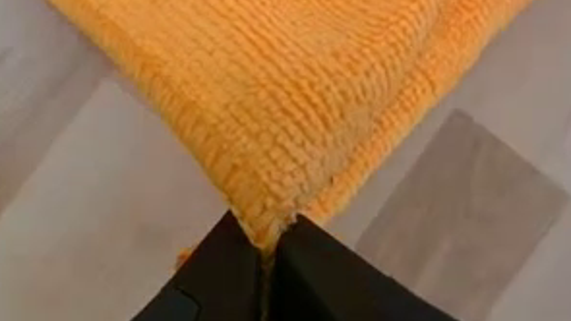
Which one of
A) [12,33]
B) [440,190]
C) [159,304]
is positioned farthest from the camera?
[440,190]

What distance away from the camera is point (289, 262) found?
84mm

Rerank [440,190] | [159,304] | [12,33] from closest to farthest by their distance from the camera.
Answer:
[159,304] → [12,33] → [440,190]

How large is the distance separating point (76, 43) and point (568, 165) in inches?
5.95

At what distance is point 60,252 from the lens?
0.171m

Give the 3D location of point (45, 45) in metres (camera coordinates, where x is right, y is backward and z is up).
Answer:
(-0.067, -0.167, 0.032)

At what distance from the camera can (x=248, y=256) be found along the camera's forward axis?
0.274 feet

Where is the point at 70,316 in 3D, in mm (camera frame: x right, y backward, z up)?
(-61, -173, -44)

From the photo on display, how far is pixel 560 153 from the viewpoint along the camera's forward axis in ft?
0.665

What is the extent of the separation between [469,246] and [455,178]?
21 mm

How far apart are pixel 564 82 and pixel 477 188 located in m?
0.042

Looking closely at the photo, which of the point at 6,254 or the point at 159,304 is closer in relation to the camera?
the point at 159,304

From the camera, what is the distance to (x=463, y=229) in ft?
0.646

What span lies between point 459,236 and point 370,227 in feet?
0.090

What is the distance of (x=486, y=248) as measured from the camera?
0.199 meters

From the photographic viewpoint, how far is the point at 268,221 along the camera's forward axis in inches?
3.82

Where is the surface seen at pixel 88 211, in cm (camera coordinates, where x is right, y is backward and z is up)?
(-5.6, -17.2, -1.5)

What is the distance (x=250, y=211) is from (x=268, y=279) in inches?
0.61

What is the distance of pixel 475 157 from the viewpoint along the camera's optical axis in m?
0.197

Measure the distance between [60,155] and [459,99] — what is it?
0.118m

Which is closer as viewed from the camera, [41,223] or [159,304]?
[159,304]

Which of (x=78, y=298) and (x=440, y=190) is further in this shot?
(x=440, y=190)

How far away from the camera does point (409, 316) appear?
0.226ft
